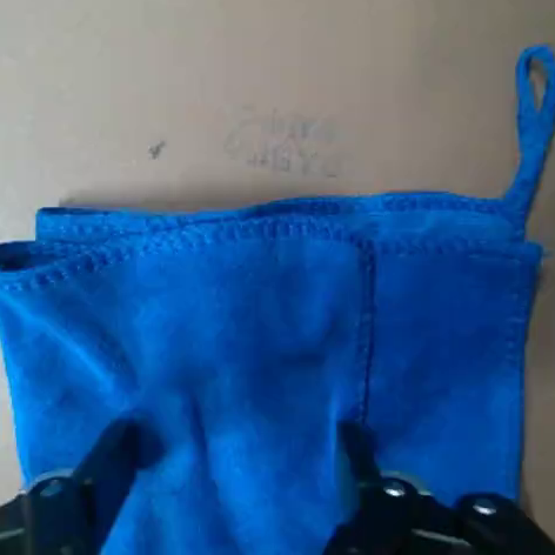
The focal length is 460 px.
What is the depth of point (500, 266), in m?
0.144
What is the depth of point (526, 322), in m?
0.150
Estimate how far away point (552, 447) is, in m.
0.165
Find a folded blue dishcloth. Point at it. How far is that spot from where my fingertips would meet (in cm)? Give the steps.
Where the fingertips would meet: pixel (237, 434), depth ≈ 15.6 cm
Folded blue dishcloth: pixel (262, 320), depth ≈ 13.6 cm
Forward = object depth - fingertip depth = 13.6 - 15.6 = -2.0 cm
Right of the fingertips ≈ 0.9 cm
Down from the fingertips ≈ -4.1 cm
Straight-line distance = sqrt(forward^2 + right^2 + down^2) = sqrt((-2.0)^2 + 0.9^2 + (-4.1)^2) = 4.6 cm
